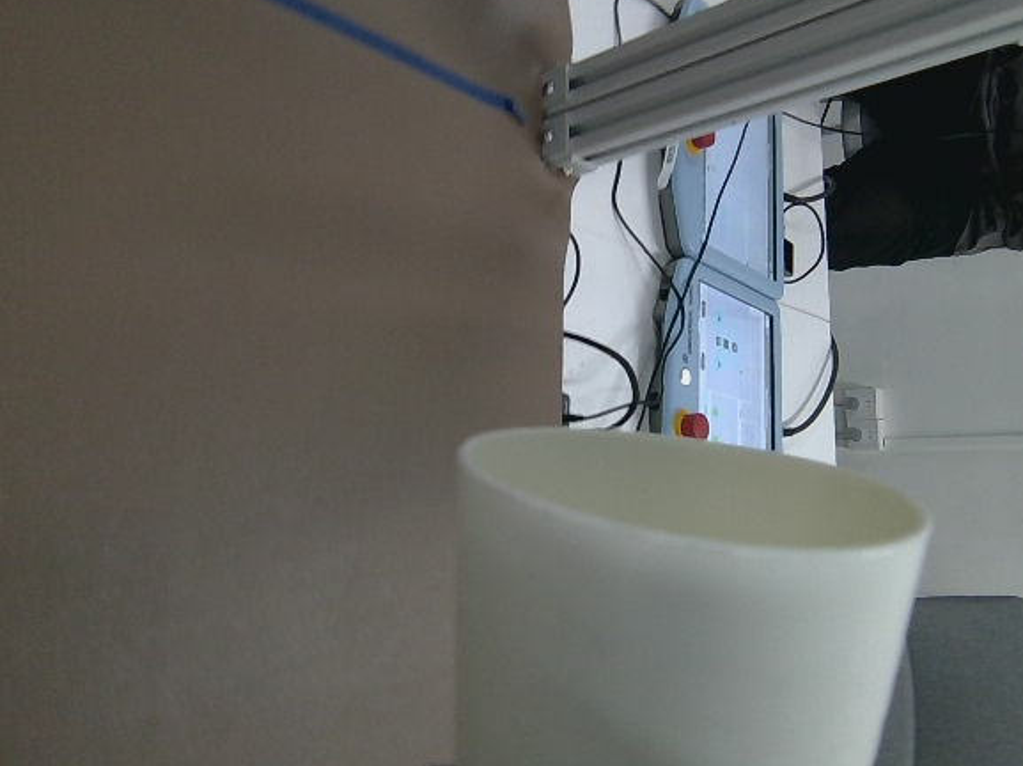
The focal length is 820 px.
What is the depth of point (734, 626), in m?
0.12
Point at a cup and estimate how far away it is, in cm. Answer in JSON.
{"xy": [683, 612], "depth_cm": 11.8}
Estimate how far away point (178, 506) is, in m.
0.34
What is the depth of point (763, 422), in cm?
89.7
